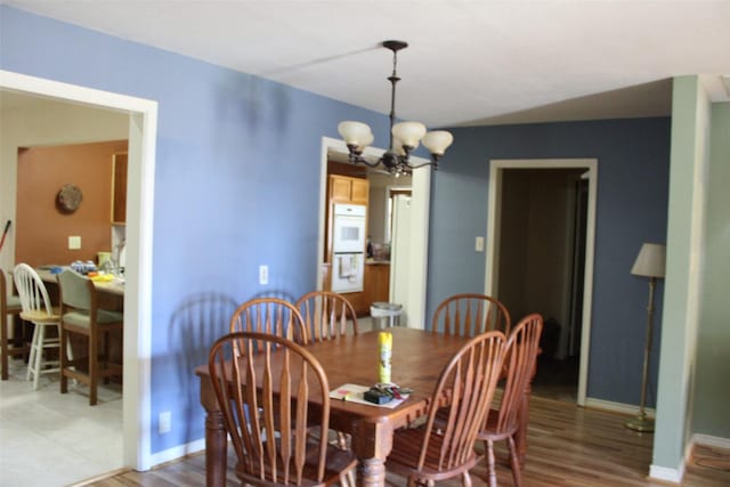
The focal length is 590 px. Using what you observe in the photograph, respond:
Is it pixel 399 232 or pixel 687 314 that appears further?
pixel 399 232

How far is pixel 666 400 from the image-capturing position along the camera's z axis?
325 centimetres

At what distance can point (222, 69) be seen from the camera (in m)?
3.37

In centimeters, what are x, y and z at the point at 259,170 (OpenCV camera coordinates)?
(-65, -45, 365)

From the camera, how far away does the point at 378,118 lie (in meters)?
4.68

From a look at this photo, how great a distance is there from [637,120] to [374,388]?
340cm

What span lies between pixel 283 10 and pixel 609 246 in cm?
326

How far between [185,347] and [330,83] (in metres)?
1.81

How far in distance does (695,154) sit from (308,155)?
232 centimetres

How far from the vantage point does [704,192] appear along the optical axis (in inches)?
144

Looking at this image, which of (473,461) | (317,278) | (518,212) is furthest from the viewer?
(518,212)

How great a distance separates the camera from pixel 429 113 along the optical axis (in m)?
4.59

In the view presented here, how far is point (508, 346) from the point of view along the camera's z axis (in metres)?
2.40

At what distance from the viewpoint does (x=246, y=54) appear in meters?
3.10

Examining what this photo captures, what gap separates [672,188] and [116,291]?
3656 mm

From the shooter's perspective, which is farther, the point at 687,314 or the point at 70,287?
the point at 70,287

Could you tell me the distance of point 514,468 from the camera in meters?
2.83

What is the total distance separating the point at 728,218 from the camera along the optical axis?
3830 millimetres

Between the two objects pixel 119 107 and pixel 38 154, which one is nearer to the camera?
pixel 119 107

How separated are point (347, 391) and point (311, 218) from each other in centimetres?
202

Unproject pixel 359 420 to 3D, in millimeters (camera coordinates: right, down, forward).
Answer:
(-17, 598, 1992)

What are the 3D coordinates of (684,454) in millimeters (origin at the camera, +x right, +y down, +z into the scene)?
(1889, 1246, 3480)

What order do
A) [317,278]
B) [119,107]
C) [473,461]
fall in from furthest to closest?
1. [317,278]
2. [119,107]
3. [473,461]
